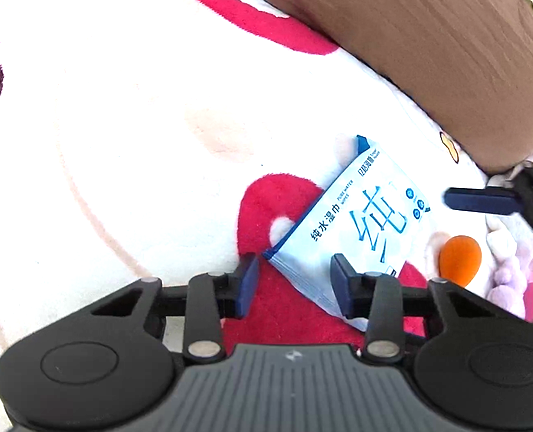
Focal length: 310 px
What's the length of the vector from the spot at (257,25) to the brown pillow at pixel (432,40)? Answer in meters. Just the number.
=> 0.157
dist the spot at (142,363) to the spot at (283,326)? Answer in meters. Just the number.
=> 0.106
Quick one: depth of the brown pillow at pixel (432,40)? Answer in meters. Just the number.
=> 0.210
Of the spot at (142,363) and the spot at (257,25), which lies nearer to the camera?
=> spot at (142,363)
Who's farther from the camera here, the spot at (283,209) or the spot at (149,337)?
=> spot at (283,209)
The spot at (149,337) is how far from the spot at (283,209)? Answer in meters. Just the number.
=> 0.121
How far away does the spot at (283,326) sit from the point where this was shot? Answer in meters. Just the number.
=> 0.153
